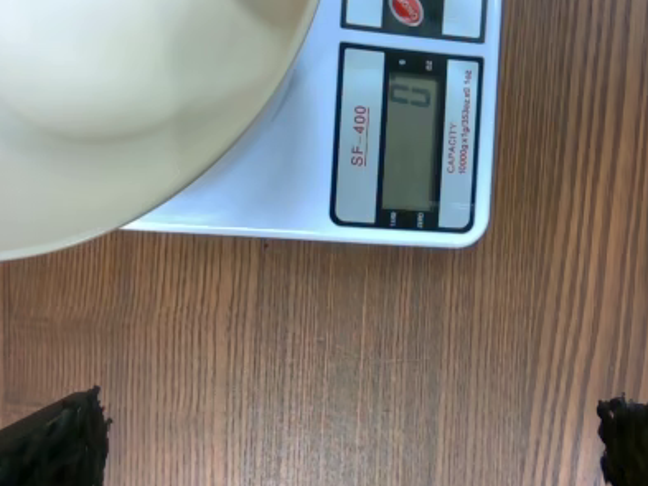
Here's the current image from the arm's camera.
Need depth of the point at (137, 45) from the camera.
7.2 inches
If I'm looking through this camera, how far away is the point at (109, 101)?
7.2 inches
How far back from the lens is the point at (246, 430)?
8.9 inches
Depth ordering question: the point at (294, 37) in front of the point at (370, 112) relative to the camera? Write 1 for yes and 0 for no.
1
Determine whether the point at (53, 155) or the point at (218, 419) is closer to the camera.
the point at (53, 155)
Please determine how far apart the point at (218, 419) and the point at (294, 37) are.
6.5 inches
